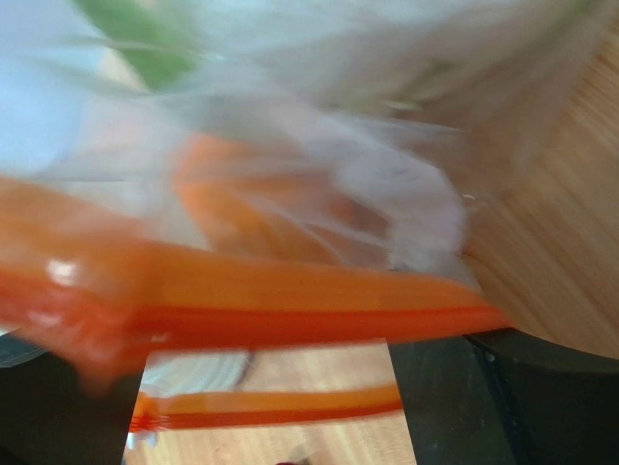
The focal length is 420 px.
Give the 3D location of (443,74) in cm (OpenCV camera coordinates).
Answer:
(4.8, -5.8, 15.6)

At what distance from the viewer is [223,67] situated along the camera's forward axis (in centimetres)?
18.9

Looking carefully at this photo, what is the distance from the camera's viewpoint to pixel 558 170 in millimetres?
137

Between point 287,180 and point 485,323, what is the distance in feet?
0.33

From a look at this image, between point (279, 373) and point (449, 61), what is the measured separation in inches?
6.64

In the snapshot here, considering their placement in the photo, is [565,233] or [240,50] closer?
[565,233]

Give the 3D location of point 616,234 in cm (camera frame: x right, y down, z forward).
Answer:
(8.7, 0.1, 12.6)

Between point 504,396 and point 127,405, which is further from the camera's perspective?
point 127,405

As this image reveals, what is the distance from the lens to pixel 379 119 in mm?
169

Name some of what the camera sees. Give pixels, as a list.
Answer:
- zip strip (270, 302)

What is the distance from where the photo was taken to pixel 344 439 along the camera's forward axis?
192 millimetres

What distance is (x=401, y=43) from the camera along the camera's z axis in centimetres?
16.0

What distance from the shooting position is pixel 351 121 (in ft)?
0.56

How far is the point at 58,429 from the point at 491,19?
171 millimetres

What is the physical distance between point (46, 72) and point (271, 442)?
239 mm

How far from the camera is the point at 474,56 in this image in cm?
15.0

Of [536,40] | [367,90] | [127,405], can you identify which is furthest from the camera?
[367,90]

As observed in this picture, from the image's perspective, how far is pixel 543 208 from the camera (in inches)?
5.49
